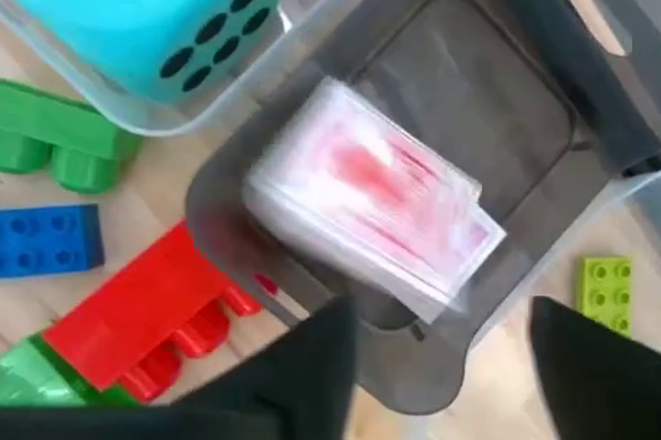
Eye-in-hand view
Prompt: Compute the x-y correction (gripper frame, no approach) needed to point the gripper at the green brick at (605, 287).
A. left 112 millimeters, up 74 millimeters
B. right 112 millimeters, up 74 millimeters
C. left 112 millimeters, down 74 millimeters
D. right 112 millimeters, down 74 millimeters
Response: D

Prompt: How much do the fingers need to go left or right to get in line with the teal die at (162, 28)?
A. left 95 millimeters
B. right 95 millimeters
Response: A

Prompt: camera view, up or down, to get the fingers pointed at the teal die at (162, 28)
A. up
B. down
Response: A

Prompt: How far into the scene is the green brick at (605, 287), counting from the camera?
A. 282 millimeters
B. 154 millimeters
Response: A

